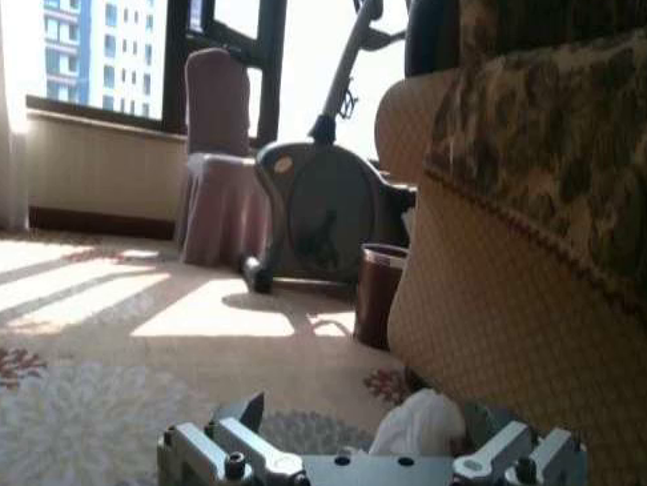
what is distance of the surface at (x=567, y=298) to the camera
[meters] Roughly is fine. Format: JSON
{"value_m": 0.8}
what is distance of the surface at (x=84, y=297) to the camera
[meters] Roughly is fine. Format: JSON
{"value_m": 1.6}
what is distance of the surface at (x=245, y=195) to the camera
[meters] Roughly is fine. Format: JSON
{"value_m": 2.3}
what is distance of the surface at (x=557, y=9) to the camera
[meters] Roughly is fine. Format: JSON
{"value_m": 1.0}
